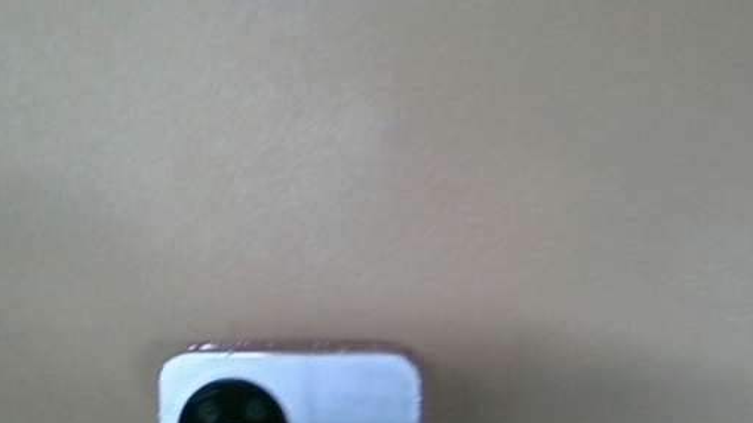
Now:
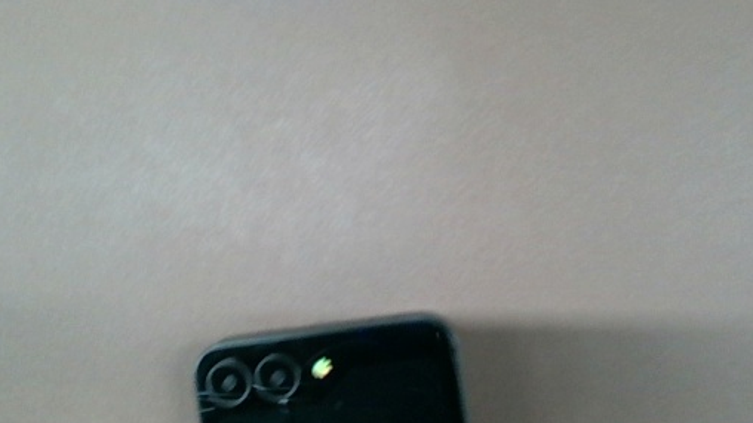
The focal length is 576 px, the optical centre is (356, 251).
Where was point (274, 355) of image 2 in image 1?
moved
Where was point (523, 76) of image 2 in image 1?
[466, 150]
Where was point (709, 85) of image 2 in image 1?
[636, 204]
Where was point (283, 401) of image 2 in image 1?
moved
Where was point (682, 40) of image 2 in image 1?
[623, 155]
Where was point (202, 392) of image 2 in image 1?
moved
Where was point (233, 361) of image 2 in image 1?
moved
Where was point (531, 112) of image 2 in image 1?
[464, 185]
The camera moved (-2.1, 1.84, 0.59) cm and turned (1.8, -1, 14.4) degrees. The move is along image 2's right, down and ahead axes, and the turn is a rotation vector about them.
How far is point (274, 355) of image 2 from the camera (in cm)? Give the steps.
Same point in image 1: it moved, so can't triangulate
Estimated depth ≈ 15.7 cm
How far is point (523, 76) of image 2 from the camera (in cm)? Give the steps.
Same point in image 1: (466, 150)
Lens distortion: small
Corrected for the turn = (466, 150) rotated by (-1.8, 1, -14.4) degrees = (449, 143)
Disparity in x = 449 − 523 = -74 px
Pixels from centre = 449 − 356 = 93 px
Depth = (focal length × move right − pixels from centre × move ahead) ÷ disparity = (576 × (-2.1) − 93 × 0.59) ÷ (-74) = (-1209.6 − 54.87) ÷ (-74) = -1264.47 ÷ (-74) = 17.1 cm
